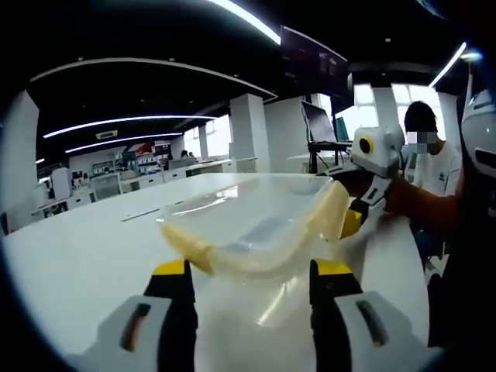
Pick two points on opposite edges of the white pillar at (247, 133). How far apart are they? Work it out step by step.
Physical span ~ 101.8 cm
Edge pixels: (232, 135), (267, 132)
Span in pixels = sqrt((267 - 232)**2 + (135 - 132)**2) = 35 px
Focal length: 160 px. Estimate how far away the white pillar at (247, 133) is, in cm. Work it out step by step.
Depth = focal length * physical span / span in pixels = 160 * 101.8 / 35 = 465.4 cm
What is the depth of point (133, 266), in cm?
16.3
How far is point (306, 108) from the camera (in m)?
0.813
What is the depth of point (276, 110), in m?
4.891
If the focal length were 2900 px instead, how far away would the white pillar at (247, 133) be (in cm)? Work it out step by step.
Depth = focal length * physical span / span in pixels = 2900 * 101.8 / 35 = 8434.9 cm
